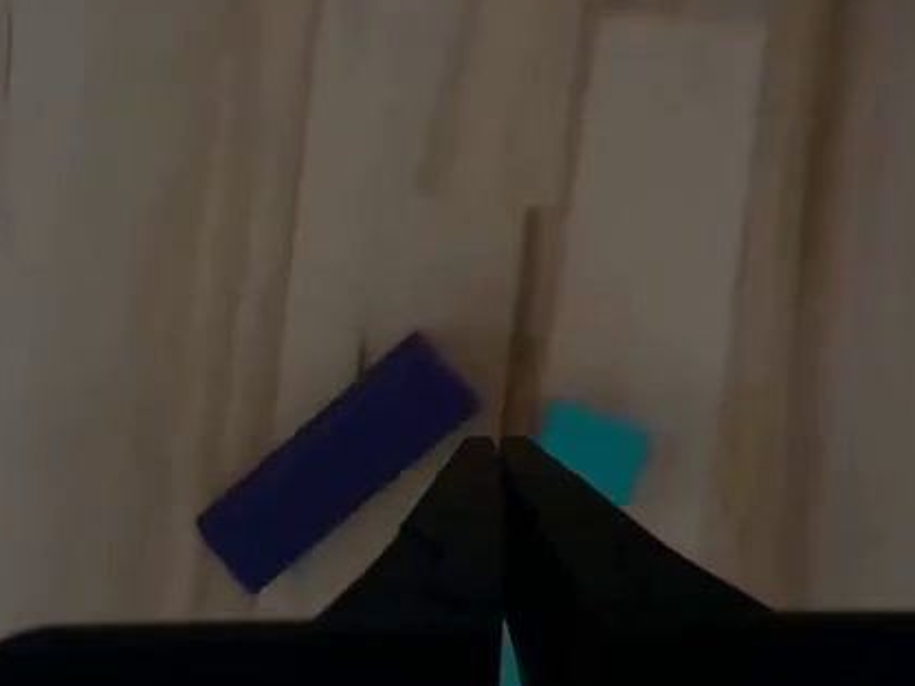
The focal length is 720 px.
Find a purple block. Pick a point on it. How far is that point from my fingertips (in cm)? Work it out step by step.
Where the fingertips would meet: pixel (506, 469), depth ≈ 11.0 cm
Purple block: pixel (337, 460), depth ≈ 17.3 cm
Forward = object depth − fingertip depth = 17.3 − 11.0 = 6.3 cm
Right of the fingertips ≈ -3.5 cm
Down from the fingertips ≈ 0.9 cm
Straight-line distance = √(forward² + right² + down²) = √(6.3² + (-3.5)² + 0.9²) = 7.3 cm
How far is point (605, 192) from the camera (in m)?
0.177
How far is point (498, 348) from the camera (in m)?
0.181
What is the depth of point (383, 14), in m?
0.182
